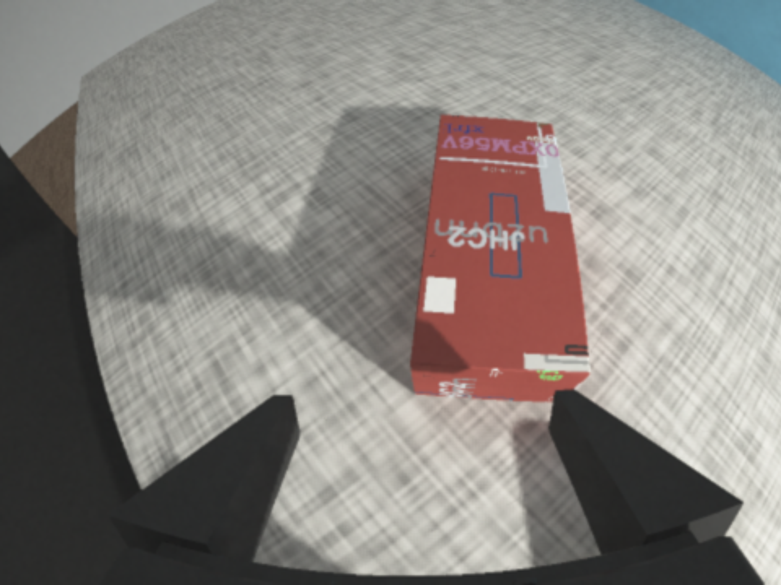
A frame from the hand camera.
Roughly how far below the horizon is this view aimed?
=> 59 deg.
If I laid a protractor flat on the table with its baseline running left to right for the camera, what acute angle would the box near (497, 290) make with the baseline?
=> 82 deg.
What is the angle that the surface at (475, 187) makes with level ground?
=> 0 deg.
